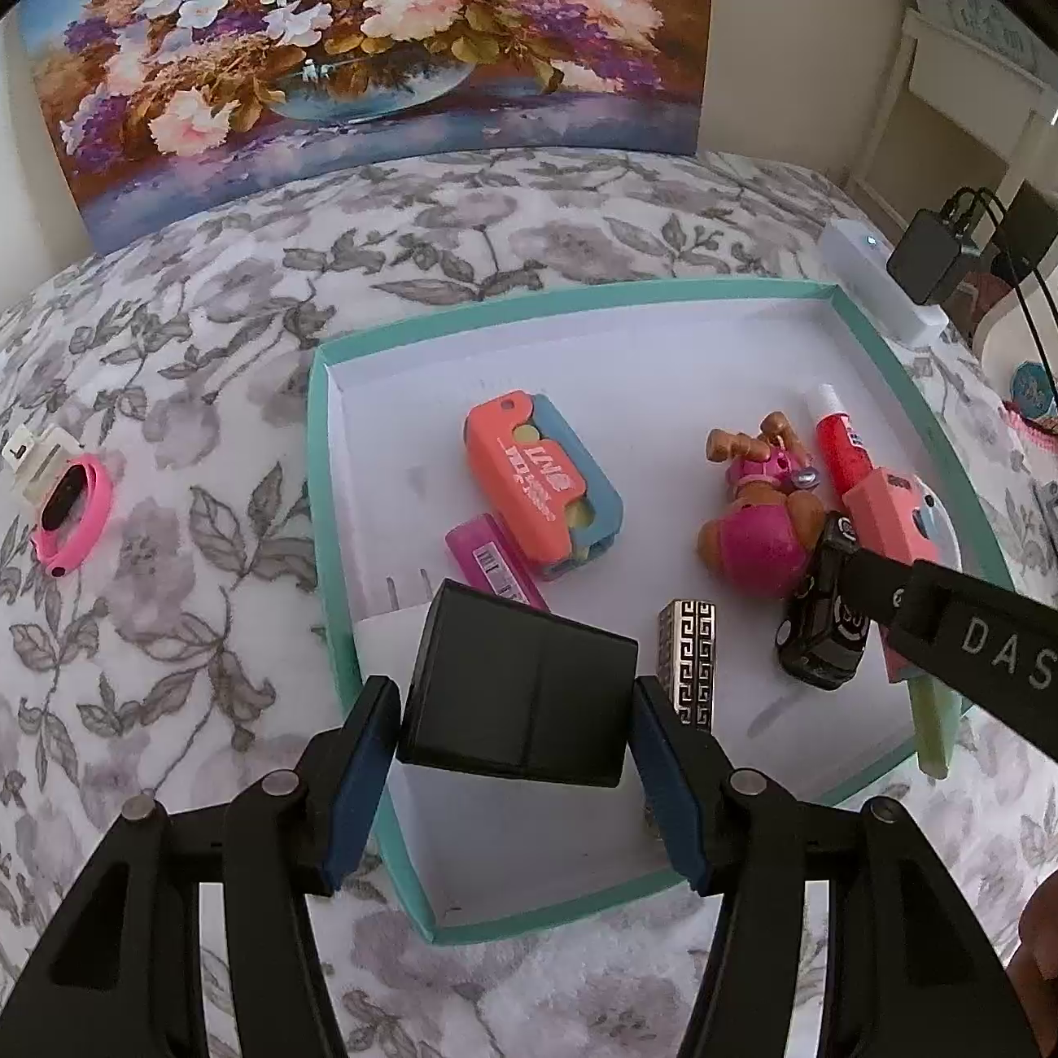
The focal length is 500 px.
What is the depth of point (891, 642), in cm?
10.0
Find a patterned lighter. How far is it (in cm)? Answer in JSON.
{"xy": [688, 660], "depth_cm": 15.2}
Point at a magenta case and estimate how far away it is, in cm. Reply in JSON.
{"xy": [495, 561], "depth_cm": 17.6}
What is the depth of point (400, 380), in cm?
21.9
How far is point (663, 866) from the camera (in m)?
0.147
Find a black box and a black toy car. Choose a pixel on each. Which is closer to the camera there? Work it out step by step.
Black box: pixel (518, 692), depth ≈ 10.3 cm
Black toy car: pixel (823, 627), depth ≈ 14.8 cm
Comparison: 10.3 < 14.8
Answer: black box
